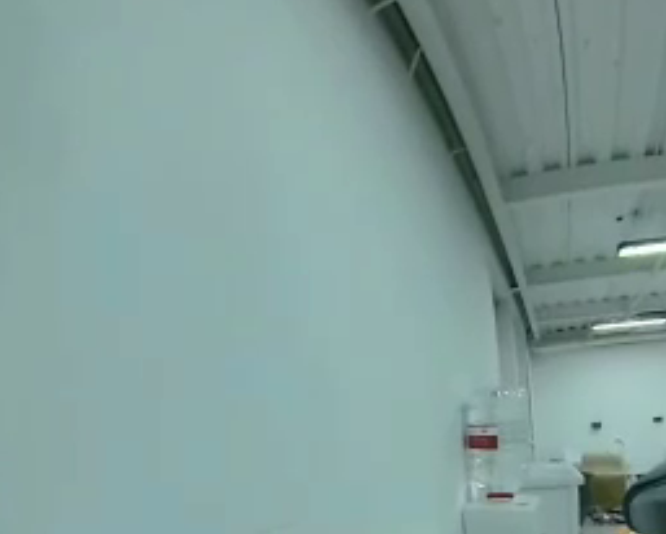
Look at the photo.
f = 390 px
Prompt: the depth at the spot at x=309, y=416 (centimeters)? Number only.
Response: 60.7

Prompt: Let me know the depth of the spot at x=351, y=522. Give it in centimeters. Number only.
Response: 61.9

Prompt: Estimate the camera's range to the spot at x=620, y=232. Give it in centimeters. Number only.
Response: 287.8

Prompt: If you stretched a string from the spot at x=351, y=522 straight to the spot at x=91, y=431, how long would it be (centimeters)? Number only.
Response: 51.2

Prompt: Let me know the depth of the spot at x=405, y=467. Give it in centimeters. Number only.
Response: 88.3

